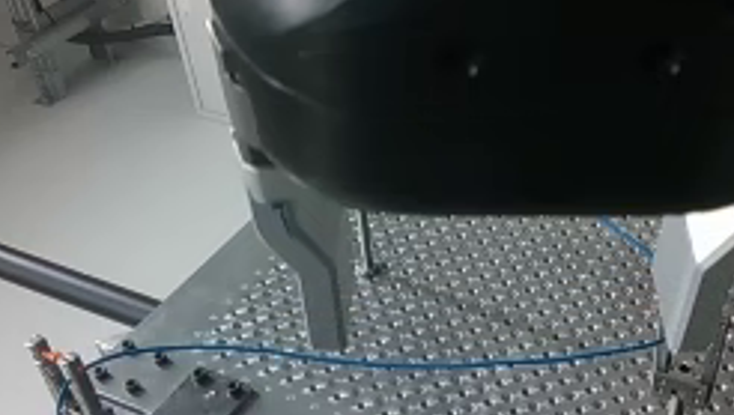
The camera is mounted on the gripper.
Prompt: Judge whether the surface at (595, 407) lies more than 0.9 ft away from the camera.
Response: Yes.

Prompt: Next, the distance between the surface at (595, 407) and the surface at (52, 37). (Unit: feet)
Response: 6.7 ft.

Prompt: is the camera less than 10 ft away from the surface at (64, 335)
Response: Yes.

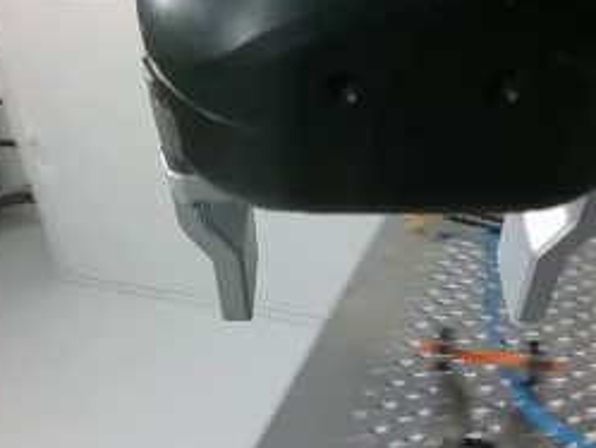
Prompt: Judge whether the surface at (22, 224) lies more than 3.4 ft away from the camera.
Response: Yes.

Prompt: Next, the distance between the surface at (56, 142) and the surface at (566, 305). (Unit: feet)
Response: 4.3 ft.

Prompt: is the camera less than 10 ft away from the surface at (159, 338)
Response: Yes.

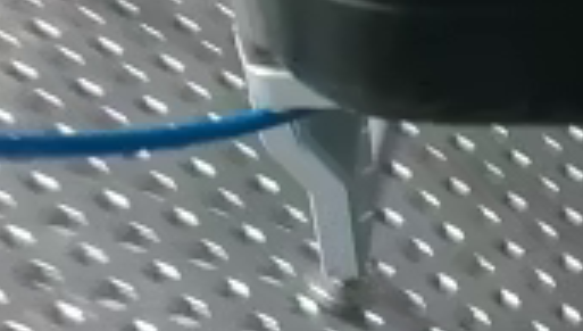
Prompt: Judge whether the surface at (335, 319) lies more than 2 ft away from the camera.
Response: No.

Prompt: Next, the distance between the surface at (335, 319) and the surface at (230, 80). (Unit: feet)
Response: 0.3 ft.

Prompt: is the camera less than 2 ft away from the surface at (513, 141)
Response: Yes.

